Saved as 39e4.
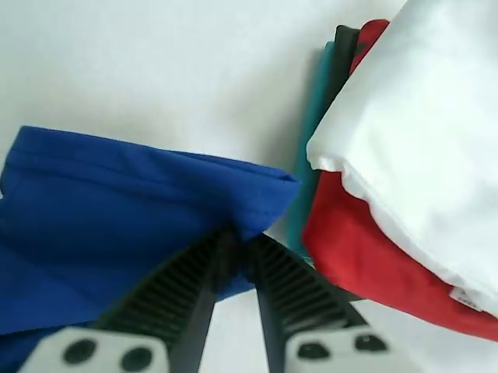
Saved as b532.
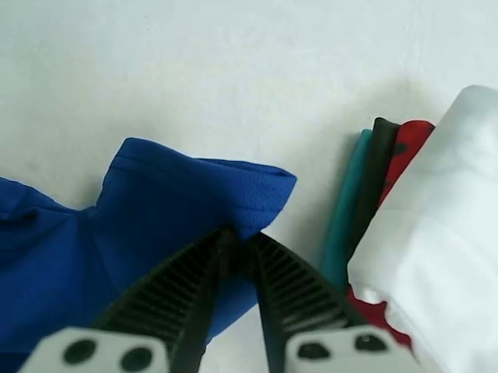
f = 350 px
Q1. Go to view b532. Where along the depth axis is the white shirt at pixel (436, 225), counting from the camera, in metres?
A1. 0.139 m

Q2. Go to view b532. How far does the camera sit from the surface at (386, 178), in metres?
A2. 0.189 m

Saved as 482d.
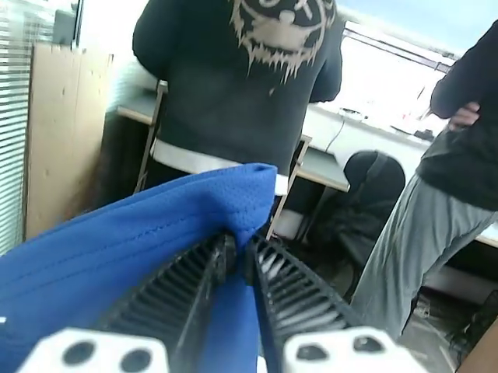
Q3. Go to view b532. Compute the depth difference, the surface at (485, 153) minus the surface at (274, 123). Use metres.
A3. -0.061 m

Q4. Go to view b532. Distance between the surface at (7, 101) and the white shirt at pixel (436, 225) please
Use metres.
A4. 0.233 m

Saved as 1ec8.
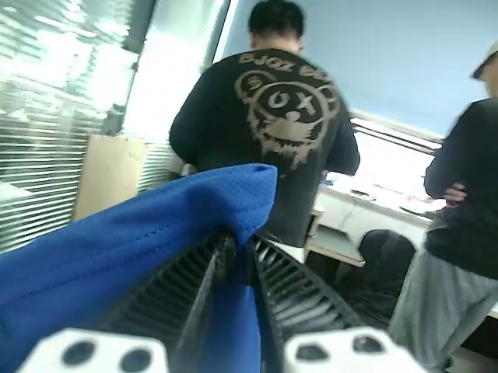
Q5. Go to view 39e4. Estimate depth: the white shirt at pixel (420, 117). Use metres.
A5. 0.142 m

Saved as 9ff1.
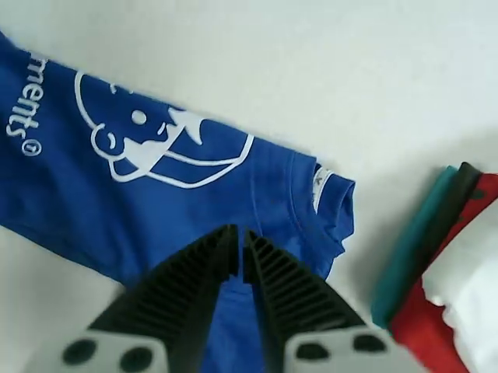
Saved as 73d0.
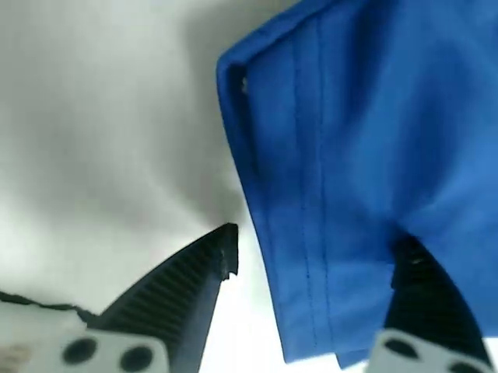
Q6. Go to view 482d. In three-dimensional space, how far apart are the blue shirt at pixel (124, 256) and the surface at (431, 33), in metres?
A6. 2.262 m

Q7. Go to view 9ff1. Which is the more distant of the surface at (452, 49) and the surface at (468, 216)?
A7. the surface at (452, 49)

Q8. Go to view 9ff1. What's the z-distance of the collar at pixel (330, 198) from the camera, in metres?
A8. 0.267 m

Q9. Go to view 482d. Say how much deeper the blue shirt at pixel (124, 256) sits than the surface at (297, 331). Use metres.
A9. 0.054 m

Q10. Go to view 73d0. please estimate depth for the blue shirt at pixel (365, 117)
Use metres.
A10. 0.105 m

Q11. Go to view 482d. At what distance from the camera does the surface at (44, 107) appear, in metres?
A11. 1.304 m

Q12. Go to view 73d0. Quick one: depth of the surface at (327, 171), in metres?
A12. 0.113 m

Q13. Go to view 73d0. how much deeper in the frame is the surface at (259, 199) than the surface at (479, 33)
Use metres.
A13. 0.026 m

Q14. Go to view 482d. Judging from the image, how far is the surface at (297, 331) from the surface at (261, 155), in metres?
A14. 0.694 m

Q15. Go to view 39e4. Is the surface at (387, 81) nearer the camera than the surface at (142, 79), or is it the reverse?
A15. the surface at (387, 81)

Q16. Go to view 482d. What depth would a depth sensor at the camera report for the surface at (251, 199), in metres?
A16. 0.133 m

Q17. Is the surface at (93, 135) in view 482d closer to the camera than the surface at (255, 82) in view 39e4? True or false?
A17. false

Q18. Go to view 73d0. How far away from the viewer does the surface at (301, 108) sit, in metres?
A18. 0.104 m

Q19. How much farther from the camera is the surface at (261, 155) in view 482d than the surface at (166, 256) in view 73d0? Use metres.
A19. 0.641 m

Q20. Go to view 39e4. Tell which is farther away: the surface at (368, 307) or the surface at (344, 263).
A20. the surface at (368, 307)

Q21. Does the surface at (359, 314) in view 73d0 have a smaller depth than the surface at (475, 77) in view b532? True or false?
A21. true

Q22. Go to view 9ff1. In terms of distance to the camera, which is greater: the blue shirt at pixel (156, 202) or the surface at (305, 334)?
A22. the blue shirt at pixel (156, 202)

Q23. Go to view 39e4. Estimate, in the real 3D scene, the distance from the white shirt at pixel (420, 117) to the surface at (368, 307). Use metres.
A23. 0.121 m

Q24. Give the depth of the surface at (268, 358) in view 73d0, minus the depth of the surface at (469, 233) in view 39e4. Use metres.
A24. 0.023 m

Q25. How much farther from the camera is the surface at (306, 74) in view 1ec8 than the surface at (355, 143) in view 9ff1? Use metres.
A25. 0.608 m

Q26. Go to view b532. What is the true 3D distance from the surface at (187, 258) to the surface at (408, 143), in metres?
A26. 0.136 m

